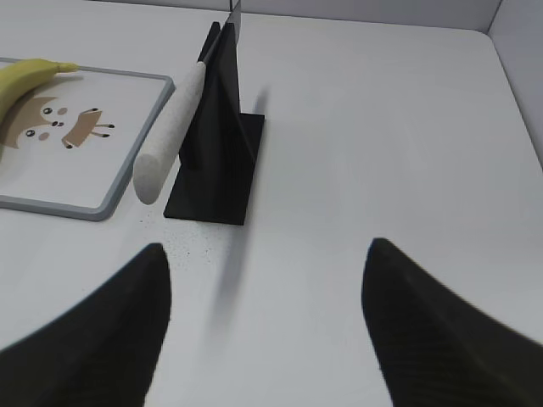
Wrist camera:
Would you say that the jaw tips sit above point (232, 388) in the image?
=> Yep.
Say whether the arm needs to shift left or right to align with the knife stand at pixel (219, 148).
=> Left.
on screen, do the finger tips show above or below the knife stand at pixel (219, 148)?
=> Below.
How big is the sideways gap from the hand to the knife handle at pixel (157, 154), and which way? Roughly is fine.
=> Left 7 cm.
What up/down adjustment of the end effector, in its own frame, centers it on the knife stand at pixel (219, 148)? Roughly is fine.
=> Down 6 cm.
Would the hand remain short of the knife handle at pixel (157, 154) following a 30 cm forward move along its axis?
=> Nope.
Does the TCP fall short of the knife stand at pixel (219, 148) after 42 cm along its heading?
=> Nope.
